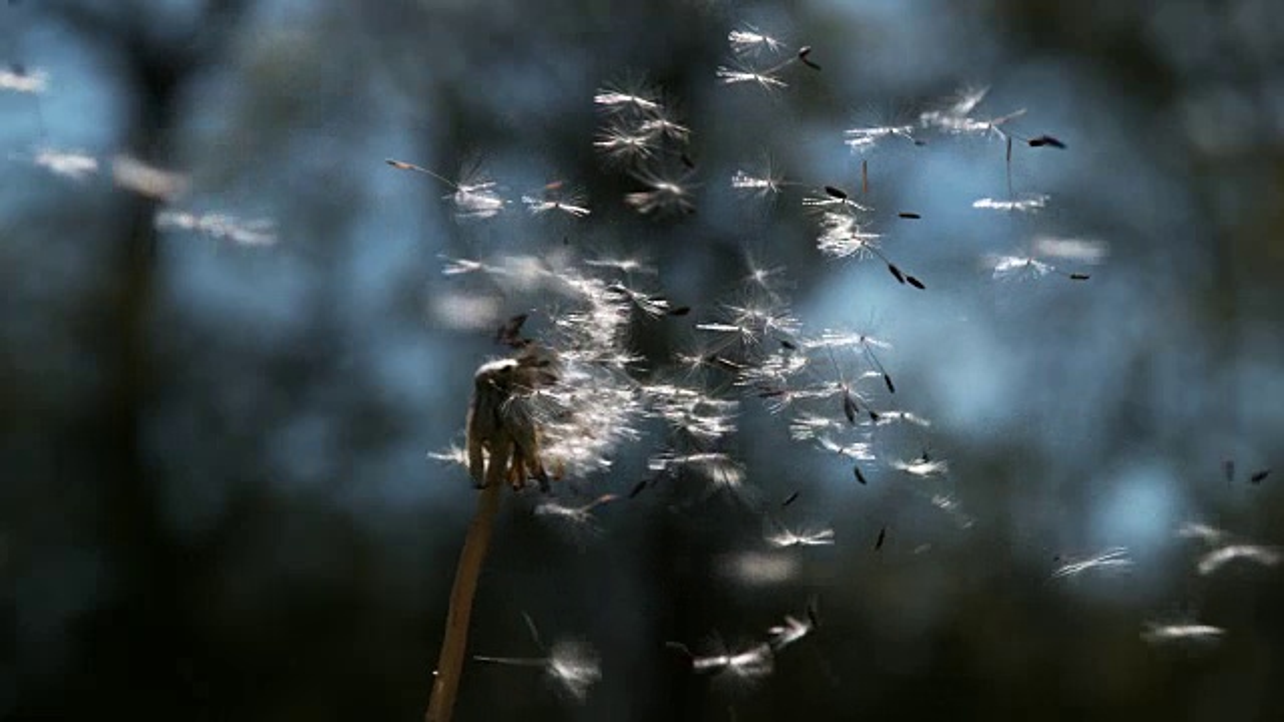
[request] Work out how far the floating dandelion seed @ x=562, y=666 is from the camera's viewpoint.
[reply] 20.3 centimeters.
